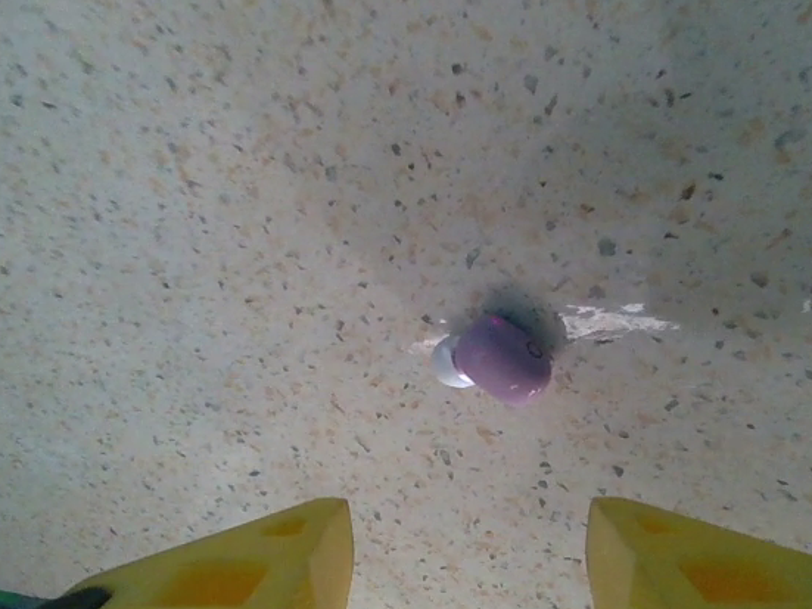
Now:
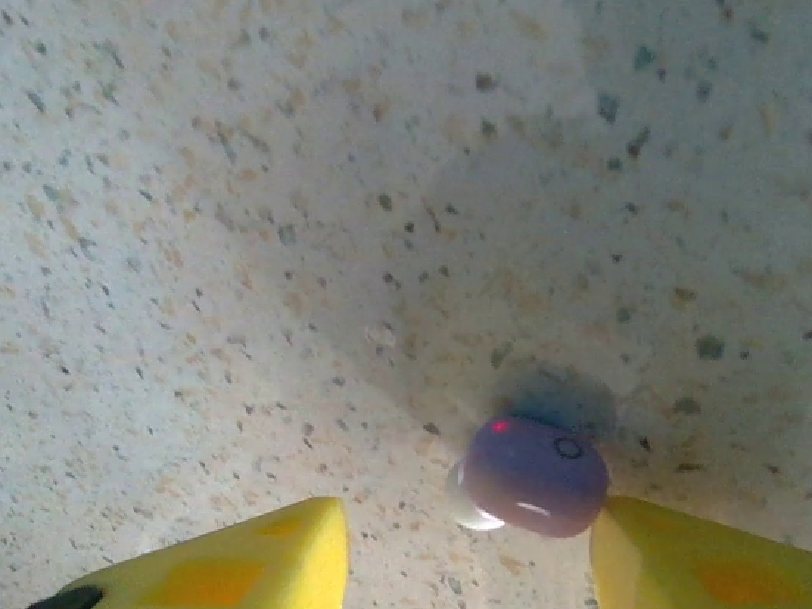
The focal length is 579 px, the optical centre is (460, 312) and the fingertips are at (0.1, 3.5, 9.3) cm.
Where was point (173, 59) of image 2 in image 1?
[263, 55]
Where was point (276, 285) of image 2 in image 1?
[322, 211]
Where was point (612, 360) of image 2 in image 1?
[545, 259]
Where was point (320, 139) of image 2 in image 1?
[355, 107]
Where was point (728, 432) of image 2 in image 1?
[625, 311]
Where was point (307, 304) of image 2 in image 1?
[342, 224]
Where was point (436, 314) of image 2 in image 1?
[429, 229]
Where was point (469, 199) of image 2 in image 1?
[449, 146]
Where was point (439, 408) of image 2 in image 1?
[431, 302]
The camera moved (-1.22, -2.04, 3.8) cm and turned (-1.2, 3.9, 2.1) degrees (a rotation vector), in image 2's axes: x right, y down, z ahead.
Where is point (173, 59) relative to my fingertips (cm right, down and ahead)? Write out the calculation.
Match in image 1: (263, 55)
Lens distortion: small
Corrected for the turn = (263, 55) rotated by (1.2, -3.9, -2.1) degrees = (206, 42)
Parallax in x = 206 - 173 = 33 px
Pixels from centre = 206 - 460 = -254 px
Depth = (focal length * move right - pixels from centre * move ahead) / parallax = (579 * (-1.22) - (-254) * 3.8) / 33 = (-706.38 - (-965.2)) / 33 = 258.82 / 33 = 7.8 cm
Right of the camera = (x - centre x) * depth / focal length = (173 - 460) * 7.8 / 579 = -3.9 cm
Down from the camera = (y - centre y) * depth / focal length = (59 - 312) * 7.8 / 579 = -3.4 cm
Offset = (right, down, depth) - fingertips = (-3.9, -3.4, 7.8) - (0.1, 3.5, 9.3) = (-4.0, -6.9, -1.5) cm
If I closed now, would that point be between the fingertips? no
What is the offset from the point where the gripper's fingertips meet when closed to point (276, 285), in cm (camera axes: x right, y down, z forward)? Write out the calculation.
Match in image 1: (322, 211)
Lens distortion: small
Corrected for the turn = (322, 211) rotated by (1.2, -3.9, -2.1) degrees = (275, 202)
Parallax in y = 202 - 285 = -83 px
Pixels from centre = 202 - 312 = -110 px
Depth = (focal length * move down - pixels from centre * move ahead) / parallax = (579 * (-2.04) - (-110) * 3.8) / (-83) = (-1181.16 - (-418)) / (-83) = -763.16 / (-83) = 9.2 cm
Right of the camera = (x - centre x) * depth / focal length = (276 - 460) * 9.2 / 579 = -2.9 cm
Down from the camera = (y - centre y) * depth / focal length = (285 - 312) * 9.2 / 579 = -0.4 cm
Offset = (right, down, depth) - fingertips = (-2.9, -0.4, 9.2) - (0.1, 3.5, 9.3) = (-3.0, -3.9, -0.1) cm
If I closed now, would that point be between the fingertips? no
